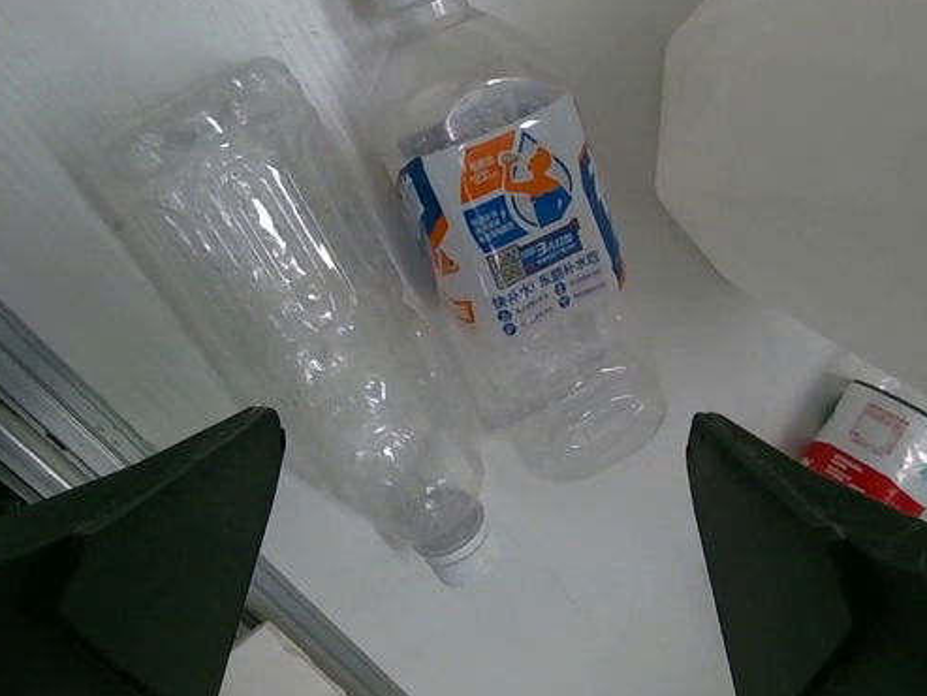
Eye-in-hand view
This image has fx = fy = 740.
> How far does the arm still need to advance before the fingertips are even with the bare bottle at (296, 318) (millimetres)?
around 72 millimetres
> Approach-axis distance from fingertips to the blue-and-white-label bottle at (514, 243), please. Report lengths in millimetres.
around 96 millimetres
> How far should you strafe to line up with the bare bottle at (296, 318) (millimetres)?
62 millimetres to the left
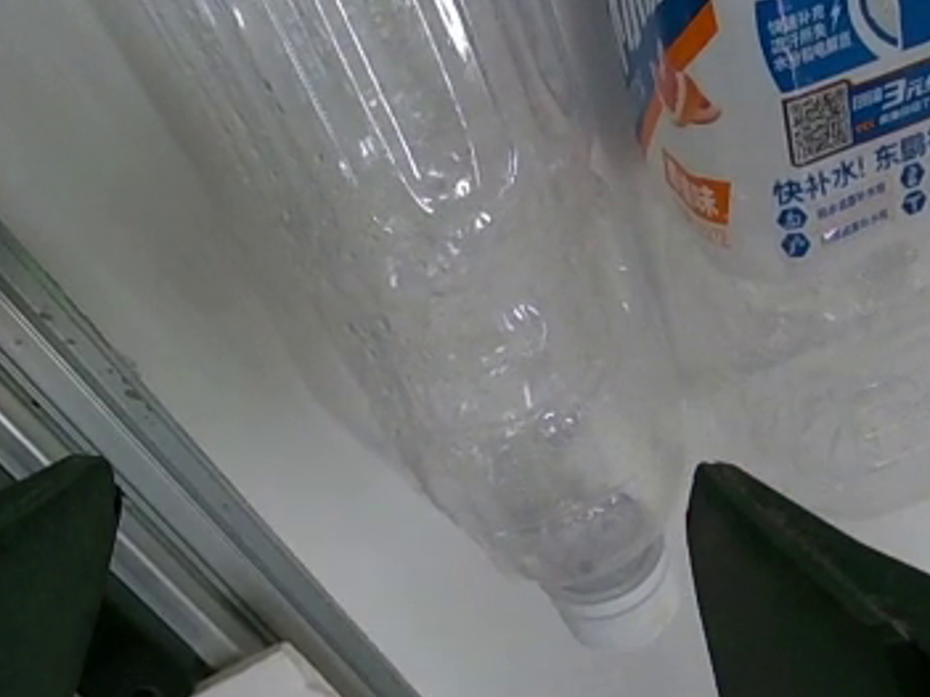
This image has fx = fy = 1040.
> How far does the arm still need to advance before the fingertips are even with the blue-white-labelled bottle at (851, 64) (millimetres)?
around 59 millimetres
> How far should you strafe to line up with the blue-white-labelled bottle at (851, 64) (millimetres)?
71 millimetres to the right
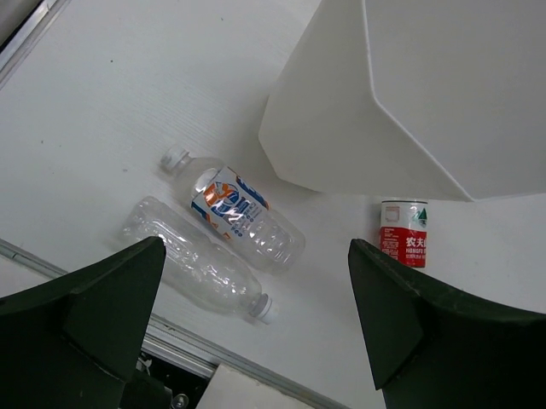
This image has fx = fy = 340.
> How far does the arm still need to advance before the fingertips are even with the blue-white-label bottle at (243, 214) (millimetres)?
around 152 millimetres
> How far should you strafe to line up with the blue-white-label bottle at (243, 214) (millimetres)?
22 millimetres to the left
